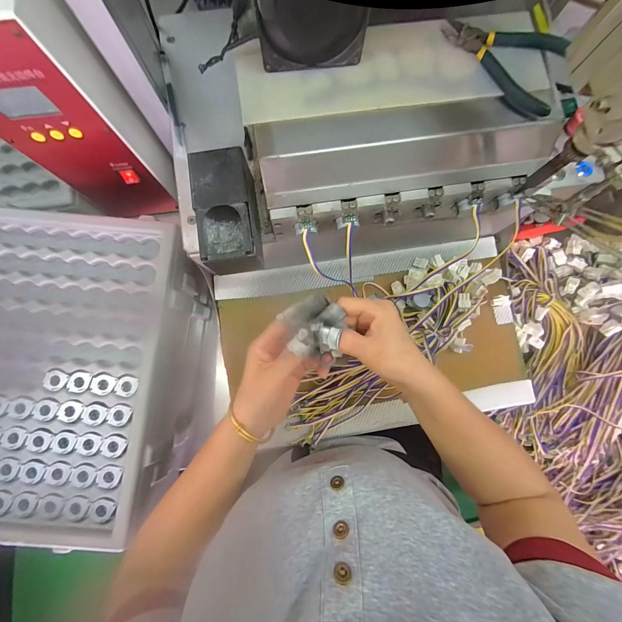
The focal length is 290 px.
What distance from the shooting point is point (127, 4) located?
30.8 cm

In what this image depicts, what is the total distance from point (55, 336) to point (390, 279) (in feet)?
1.537

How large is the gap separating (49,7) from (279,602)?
48.9 cm

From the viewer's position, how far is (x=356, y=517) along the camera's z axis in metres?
0.222

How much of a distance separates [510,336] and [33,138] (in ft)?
2.206

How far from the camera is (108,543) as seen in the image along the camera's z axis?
0.322 metres

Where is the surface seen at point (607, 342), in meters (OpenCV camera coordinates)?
(0.464, 0.048, 0.449)

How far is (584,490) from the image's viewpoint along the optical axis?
0.577 m

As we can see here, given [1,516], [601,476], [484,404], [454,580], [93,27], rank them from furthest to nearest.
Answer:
[601,476]
[484,404]
[1,516]
[93,27]
[454,580]

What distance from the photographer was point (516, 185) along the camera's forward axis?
0.974ft

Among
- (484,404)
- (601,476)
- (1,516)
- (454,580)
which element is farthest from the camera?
(601,476)

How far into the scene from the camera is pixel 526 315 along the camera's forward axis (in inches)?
18.29

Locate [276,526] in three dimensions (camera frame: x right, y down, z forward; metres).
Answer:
(-0.027, 0.167, 0.223)

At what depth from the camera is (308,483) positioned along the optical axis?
251 mm

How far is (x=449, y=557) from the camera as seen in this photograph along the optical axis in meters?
0.192

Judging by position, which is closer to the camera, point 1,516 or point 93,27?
point 93,27

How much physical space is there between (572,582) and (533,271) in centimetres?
42.8

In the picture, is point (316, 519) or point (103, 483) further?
point (103, 483)

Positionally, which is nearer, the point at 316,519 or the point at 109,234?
the point at 316,519

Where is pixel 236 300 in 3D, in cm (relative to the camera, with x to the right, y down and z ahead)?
(-11.5, -1.5, 44.0)

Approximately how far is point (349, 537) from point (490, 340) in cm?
37.9

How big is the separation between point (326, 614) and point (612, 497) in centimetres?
73.2

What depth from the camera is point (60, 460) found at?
0.345 m
